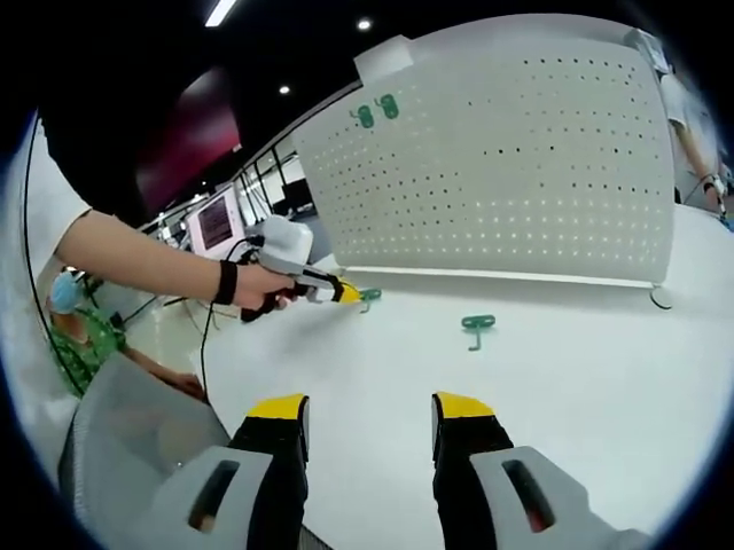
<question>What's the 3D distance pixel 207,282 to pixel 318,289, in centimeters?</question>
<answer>Roughly 16.0 centimeters.</answer>
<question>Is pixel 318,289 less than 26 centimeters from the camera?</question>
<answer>No.</answer>
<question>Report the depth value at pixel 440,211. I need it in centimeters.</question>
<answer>Roughly 37.7 centimeters.</answer>
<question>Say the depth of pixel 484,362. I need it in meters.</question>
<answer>Roughly 0.236 meters.</answer>
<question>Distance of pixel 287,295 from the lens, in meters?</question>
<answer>Roughly 0.358 meters.</answer>
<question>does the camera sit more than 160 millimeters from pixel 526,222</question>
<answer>Yes.</answer>
